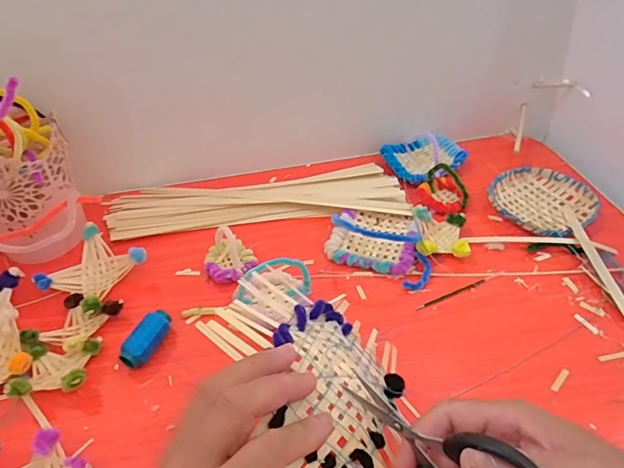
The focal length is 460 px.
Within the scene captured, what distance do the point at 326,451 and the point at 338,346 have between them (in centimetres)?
7.0

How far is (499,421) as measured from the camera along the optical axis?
26.5cm

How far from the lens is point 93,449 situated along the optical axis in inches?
14.03

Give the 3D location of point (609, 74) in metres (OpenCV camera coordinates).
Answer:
(0.343, -0.184, 0.550)

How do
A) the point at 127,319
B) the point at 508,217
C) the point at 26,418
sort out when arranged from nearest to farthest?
1. the point at 26,418
2. the point at 127,319
3. the point at 508,217

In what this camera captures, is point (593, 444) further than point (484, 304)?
No

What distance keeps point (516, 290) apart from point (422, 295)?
0.301 feet

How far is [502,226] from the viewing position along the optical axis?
0.529m

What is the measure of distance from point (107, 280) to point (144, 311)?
6.3cm

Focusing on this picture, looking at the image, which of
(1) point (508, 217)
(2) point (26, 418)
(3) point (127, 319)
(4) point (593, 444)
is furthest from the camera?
(1) point (508, 217)

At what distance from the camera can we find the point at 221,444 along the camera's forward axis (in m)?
0.221

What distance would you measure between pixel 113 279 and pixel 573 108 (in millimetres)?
617

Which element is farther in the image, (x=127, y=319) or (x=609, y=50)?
(x=609, y=50)

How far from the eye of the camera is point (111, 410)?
14.88 inches

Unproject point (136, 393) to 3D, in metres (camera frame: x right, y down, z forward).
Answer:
(-0.152, 0.137, 0.389)

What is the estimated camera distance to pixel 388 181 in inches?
23.00

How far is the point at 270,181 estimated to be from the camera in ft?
1.973

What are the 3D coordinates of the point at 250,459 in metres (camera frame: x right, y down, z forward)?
(-0.029, 0.107, 0.218)

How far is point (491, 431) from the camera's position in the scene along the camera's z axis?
266mm

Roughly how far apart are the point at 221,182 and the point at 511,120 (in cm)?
41.0

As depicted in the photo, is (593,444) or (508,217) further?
(508,217)

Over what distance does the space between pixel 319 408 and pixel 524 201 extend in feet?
1.330

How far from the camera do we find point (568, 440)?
0.244 m
